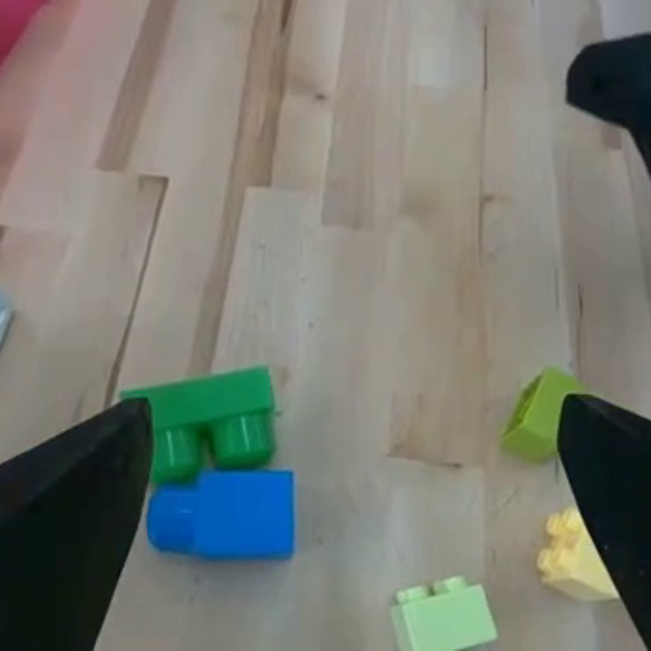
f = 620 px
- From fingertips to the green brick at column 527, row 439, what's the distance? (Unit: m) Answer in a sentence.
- The distance separating the green brick at column 527, row 439 from the fingertips is 0.188 meters.
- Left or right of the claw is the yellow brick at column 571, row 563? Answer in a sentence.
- The side of the gripper that the yellow brick at column 571, row 563 is on is the right.
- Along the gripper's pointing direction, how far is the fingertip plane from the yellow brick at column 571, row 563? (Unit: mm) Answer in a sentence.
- In the gripper's forward direction, the gap from the tips to the yellow brick at column 571, row 563 measures 96 millimeters.
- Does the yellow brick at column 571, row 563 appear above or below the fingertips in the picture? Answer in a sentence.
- The yellow brick at column 571, row 563 appears below the fingertips in the picture.
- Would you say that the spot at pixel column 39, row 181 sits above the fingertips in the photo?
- Yes.
